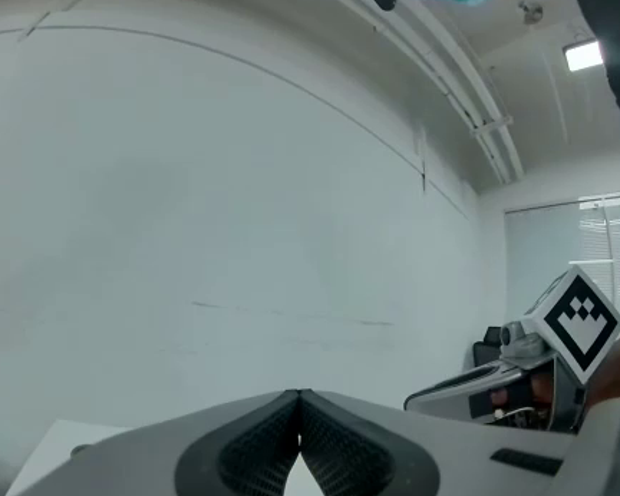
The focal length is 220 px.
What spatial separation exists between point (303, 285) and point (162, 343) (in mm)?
538

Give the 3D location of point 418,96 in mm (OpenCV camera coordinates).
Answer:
(1024, -1459, 1802)

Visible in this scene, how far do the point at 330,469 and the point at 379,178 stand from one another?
50.82 inches

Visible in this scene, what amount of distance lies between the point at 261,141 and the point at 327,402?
0.921m

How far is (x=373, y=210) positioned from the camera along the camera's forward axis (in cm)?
112.8

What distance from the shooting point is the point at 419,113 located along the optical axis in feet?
5.635

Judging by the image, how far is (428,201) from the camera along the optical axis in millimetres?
1487

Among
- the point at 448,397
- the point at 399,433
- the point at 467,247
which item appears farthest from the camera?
the point at 467,247

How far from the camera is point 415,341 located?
1.209 metres

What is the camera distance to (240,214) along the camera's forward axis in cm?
74.1

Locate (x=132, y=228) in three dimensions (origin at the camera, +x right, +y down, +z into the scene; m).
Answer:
(-0.532, -0.077, 0.545)

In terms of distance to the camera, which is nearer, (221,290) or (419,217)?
(221,290)

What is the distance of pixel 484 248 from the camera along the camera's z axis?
2131 millimetres

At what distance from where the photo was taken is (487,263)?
2.057 metres

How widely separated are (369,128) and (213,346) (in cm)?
137.8

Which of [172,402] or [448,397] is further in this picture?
[172,402]

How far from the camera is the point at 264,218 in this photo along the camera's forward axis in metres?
0.788

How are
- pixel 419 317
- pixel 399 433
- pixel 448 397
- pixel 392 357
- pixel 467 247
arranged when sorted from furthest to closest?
pixel 467 247
pixel 419 317
pixel 392 357
pixel 448 397
pixel 399 433

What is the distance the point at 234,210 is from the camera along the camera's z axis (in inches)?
28.80

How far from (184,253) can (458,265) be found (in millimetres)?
1968

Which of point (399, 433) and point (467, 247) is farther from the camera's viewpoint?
point (467, 247)

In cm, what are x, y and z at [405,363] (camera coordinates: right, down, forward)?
(58.7, 67.5, 113.4)

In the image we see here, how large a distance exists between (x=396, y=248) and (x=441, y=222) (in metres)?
0.675
